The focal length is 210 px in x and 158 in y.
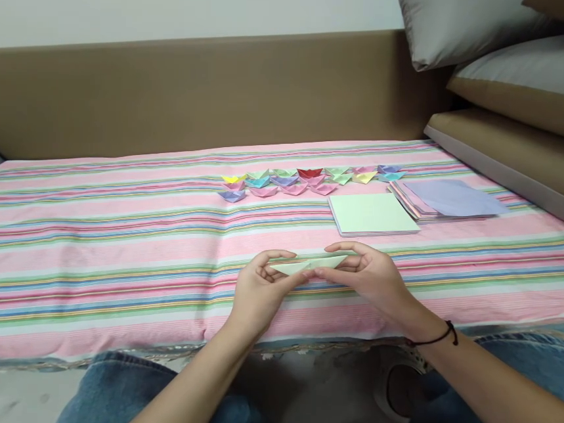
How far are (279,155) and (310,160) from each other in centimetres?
10.1

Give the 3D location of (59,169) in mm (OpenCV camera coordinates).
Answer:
(-711, -178, 670)

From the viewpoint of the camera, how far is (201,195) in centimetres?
50.4

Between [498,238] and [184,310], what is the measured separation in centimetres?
54.8

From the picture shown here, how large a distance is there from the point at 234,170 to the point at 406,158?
490 mm

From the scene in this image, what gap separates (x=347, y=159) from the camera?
592mm

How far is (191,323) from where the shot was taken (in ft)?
0.979

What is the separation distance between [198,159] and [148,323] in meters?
0.563

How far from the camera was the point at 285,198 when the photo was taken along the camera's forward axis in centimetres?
48.6

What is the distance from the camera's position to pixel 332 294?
1.015ft

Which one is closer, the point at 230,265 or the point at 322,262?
the point at 322,262

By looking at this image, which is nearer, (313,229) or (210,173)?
(313,229)

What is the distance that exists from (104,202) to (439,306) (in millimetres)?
701

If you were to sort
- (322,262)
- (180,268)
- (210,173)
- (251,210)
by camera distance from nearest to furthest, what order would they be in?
(322,262) → (180,268) → (251,210) → (210,173)

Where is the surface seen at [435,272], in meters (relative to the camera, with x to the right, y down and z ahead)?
(0.233, 0.122, 0.320)

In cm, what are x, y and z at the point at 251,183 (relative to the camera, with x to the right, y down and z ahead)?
(-7.7, -9.3, 53.1)

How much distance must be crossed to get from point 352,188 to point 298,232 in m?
0.222

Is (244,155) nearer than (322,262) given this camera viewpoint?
No

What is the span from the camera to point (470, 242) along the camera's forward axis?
14.58 inches

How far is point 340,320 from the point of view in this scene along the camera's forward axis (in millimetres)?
290

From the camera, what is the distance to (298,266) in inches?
10.25

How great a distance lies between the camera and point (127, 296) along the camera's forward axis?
315 mm

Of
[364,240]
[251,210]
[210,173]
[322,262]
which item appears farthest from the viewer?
[210,173]
